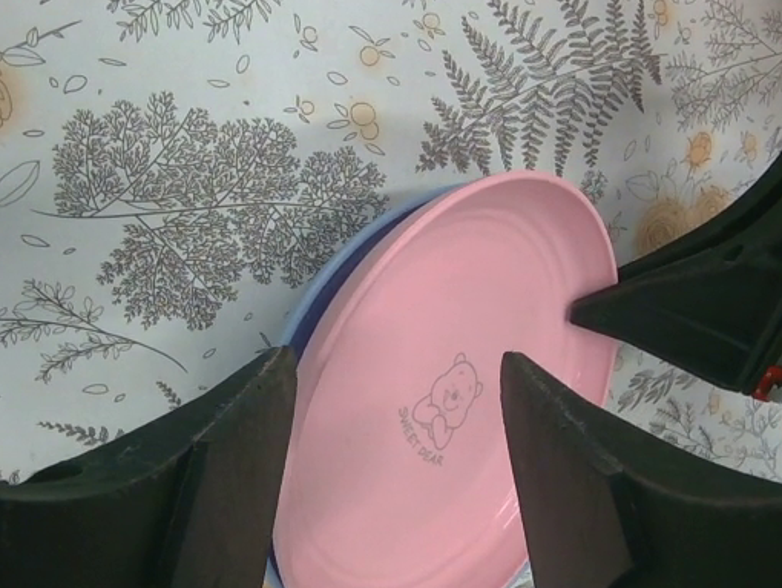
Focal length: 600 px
[request] Is the gripper's aim off the pink plate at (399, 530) by no more than 2 inches?
[reply] No
